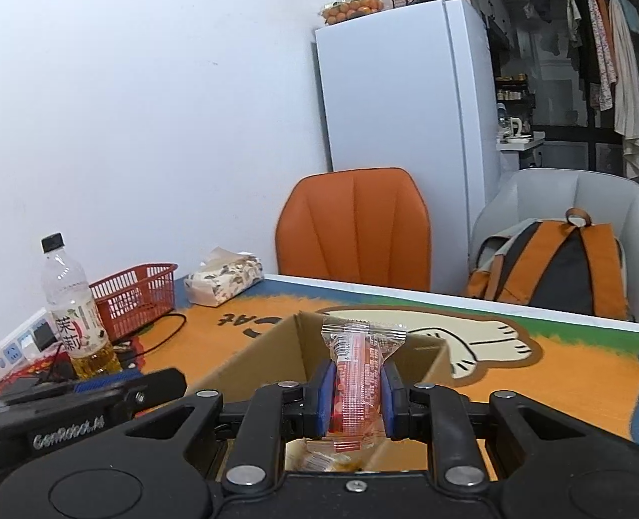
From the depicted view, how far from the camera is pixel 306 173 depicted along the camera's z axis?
1260mm

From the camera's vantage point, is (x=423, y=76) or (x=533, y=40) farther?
(x=533, y=40)

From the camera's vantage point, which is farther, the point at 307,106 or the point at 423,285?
the point at 307,106

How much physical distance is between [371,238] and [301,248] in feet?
0.73

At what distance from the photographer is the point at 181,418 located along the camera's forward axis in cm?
8.2

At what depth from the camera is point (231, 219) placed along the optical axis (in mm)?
1041

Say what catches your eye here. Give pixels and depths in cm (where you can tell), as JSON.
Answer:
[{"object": "red-and-clear snack packet", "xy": [361, 369]}, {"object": "box", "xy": [266, 349], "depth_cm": 32.7}]

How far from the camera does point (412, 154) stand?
112.6 centimetres

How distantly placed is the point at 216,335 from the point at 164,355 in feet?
0.30

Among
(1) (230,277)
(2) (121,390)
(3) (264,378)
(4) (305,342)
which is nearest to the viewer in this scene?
(2) (121,390)

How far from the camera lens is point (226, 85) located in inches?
38.18

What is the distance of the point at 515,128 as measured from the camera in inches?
76.46

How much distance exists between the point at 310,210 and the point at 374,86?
0.47 m

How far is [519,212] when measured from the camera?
813 mm

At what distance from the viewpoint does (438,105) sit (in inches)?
40.43

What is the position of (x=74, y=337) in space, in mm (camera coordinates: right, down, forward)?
(-314, 92, 391)

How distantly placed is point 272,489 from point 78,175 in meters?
0.85

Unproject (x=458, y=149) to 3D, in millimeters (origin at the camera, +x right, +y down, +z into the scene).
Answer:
(414, -338, 1040)
